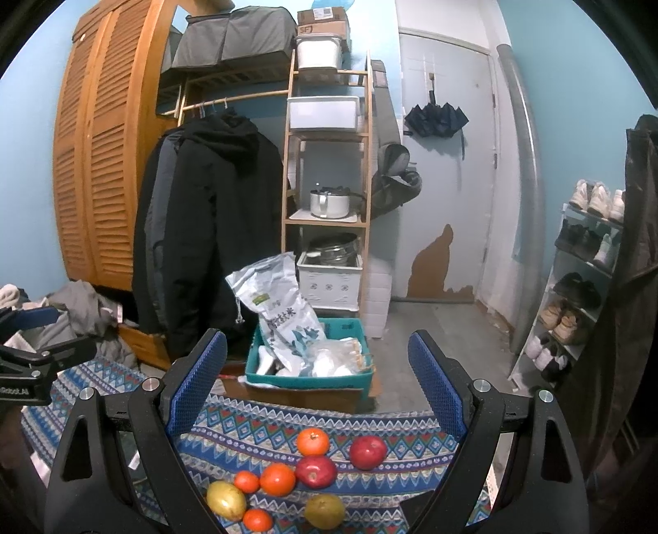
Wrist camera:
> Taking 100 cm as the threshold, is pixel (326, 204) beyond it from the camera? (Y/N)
N.
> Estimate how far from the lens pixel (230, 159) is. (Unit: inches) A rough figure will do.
30 in.
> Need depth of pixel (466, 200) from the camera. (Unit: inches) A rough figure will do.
58 in.
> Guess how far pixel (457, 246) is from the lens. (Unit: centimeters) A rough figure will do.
159 cm.
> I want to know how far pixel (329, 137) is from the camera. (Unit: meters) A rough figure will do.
0.89 m.
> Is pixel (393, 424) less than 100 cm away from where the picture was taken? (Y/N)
Y.
